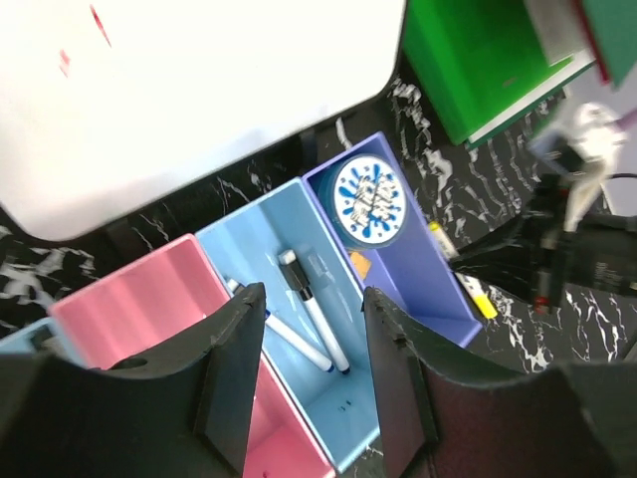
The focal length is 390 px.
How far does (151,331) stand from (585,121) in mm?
306

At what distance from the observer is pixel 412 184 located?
0.374m

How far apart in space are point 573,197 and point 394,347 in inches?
9.03

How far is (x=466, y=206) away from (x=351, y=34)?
0.714 ft

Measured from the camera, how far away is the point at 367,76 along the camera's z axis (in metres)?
0.308

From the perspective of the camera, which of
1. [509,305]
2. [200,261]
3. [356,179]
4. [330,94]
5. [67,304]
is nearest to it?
[67,304]

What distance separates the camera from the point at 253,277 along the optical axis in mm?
292

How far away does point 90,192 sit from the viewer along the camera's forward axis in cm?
21.3

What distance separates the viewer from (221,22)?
0.669ft

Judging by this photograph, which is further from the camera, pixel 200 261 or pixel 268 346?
pixel 268 346

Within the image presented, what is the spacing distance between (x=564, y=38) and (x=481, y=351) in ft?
1.234

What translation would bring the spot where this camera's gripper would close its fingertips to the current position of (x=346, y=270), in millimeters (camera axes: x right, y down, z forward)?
(19, -1, 102)

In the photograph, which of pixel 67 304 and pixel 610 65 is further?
pixel 610 65

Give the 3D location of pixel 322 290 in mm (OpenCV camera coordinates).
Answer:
(2, 36, 295)

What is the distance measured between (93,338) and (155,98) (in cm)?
15.1

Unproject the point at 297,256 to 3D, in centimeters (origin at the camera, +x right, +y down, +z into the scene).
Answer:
(-1.7, 1.1, 29.8)

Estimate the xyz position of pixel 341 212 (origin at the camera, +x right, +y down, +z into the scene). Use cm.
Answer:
(1.4, -1.9, 24.7)

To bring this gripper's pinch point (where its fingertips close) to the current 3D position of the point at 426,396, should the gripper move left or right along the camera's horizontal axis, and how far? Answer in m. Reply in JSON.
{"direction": "right", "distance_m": 0.021}

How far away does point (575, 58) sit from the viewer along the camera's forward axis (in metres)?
0.506

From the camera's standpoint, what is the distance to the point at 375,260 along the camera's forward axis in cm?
34.4

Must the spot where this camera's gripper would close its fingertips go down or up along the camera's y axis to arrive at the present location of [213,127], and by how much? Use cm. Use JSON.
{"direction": "up", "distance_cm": 9.1}

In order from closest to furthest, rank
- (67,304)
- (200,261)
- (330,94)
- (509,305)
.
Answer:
(67,304) → (200,261) → (330,94) → (509,305)

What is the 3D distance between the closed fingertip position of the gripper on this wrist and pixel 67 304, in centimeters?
12.1

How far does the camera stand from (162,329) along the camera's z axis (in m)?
0.260

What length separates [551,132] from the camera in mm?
237

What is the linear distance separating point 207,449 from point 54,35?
0.584ft

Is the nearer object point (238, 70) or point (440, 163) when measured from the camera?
point (238, 70)
